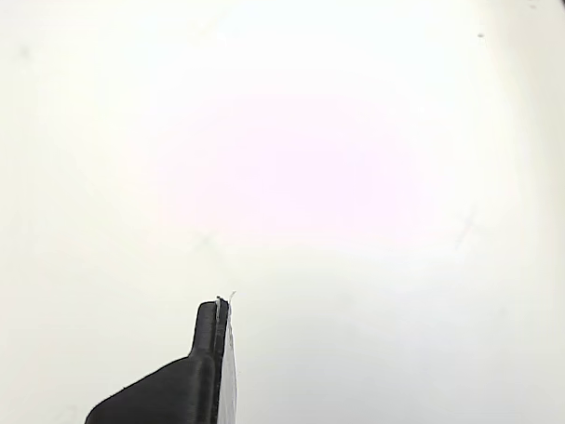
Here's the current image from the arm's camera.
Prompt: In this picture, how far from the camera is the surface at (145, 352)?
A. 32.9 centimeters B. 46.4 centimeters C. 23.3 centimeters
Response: C

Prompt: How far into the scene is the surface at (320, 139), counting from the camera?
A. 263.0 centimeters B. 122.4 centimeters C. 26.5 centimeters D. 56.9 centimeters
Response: C

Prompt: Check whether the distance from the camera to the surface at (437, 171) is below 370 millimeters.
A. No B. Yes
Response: B

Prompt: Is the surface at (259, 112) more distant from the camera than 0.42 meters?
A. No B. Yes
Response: A

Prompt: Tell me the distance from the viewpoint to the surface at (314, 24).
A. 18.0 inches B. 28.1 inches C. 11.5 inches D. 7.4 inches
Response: C

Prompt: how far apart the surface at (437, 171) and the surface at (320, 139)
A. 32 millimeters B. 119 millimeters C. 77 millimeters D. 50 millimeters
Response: D

